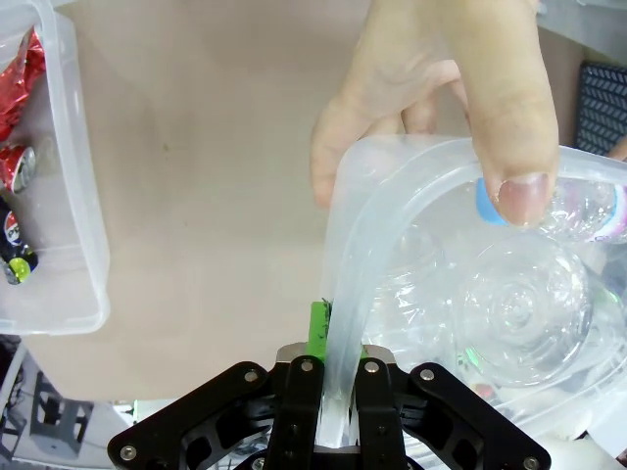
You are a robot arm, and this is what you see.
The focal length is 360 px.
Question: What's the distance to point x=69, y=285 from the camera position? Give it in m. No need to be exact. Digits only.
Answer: 0.39

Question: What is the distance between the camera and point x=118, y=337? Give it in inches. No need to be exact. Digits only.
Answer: 18

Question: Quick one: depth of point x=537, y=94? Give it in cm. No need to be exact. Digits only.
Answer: 8

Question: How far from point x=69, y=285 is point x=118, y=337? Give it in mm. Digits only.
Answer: 109

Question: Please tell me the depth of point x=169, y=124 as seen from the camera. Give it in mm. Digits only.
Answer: 328

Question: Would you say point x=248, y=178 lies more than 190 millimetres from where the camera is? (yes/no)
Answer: Yes.

